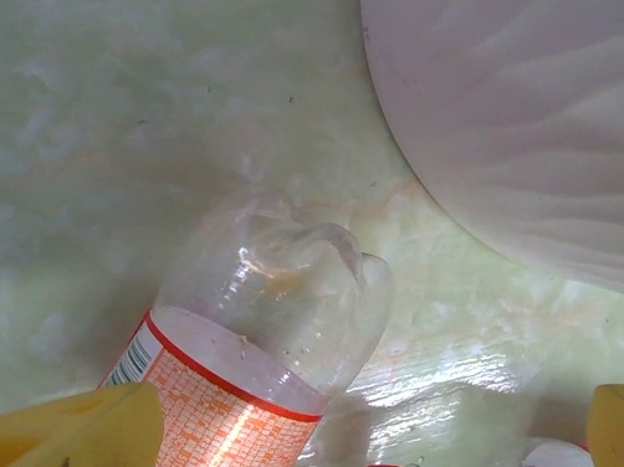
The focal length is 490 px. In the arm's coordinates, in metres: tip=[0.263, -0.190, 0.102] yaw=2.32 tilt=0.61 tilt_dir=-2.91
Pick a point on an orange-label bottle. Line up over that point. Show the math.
Orange-label bottle: at (249, 357)
Going straight down, the gripper lands at: (328, 337)
Error right in the picture ≈ -0.021 m
Error up in the picture ≈ -0.004 m
Picture right, in the arm's axes = (cos(yaw), sin(yaw)) = (cos(2.32), sin(2.32)) = (-0.681, 0.732)
Picture up, in the arm's axes = (-sin(yaw), cos(yaw)) = (-0.732, -0.681)
Move = error right × picture right + error up × picture up = -0.021 × (-0.681, 0.732) + (-0.004) × (-0.732, -0.681) = (0.017, -0.013) m
New position = tip + move = (0.263, -0.190) + (0.017, -0.013) = (0.280, -0.203) m
Length of the move = √(0.017² + (-0.013)²) = 0.021 m
Already lined up (within 0.02 m)? 0.021 ≥ 0.02, so no
